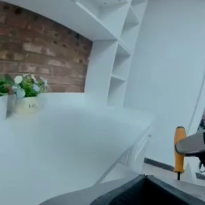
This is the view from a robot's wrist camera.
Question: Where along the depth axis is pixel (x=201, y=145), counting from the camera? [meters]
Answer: approximately 0.100 meters

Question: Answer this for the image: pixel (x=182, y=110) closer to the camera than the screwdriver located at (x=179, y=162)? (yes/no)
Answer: no

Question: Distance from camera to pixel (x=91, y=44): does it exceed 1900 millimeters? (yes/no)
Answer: no

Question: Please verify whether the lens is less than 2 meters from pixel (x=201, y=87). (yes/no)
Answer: yes

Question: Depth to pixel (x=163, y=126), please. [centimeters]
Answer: approximately 104.4 centimeters

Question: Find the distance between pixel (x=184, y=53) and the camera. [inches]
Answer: approximately 35.5 inches

